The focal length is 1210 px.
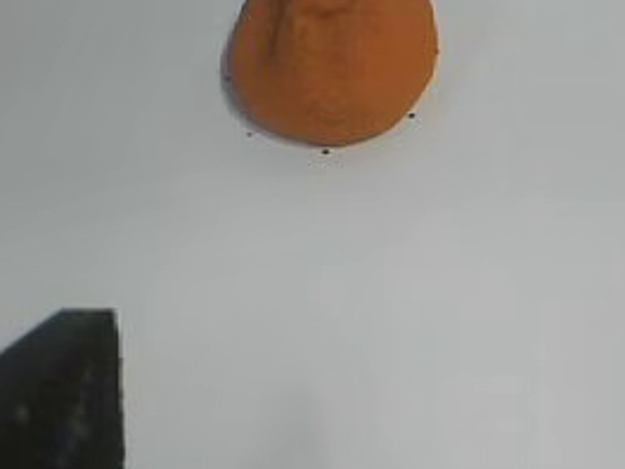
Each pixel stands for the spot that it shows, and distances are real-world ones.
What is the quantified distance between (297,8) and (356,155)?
0.204 ft

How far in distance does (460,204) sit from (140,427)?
0.443 feet

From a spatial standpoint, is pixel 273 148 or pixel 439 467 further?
pixel 273 148

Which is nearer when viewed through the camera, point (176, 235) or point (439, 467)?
point (439, 467)

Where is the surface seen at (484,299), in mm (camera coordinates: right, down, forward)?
(59, 23, 423)

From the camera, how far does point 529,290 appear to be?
0.422 m

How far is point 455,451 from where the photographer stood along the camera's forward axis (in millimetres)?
390

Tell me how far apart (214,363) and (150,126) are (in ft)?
0.382

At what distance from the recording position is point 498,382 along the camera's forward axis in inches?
15.84

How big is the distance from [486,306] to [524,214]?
0.043 m

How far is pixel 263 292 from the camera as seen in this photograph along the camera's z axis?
438 mm

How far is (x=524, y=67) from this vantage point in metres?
0.489

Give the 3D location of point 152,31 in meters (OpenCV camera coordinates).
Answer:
(-0.069, -0.087, 0.530)

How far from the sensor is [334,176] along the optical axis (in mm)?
467

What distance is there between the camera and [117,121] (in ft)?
1.640

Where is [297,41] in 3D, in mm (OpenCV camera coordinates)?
(-6, -72, 453)

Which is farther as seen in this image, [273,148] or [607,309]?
[273,148]

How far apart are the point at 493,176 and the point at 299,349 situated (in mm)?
100

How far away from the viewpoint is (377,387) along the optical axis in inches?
16.08

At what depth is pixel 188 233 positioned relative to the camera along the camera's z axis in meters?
0.460

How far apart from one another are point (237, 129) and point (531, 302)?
0.142 meters
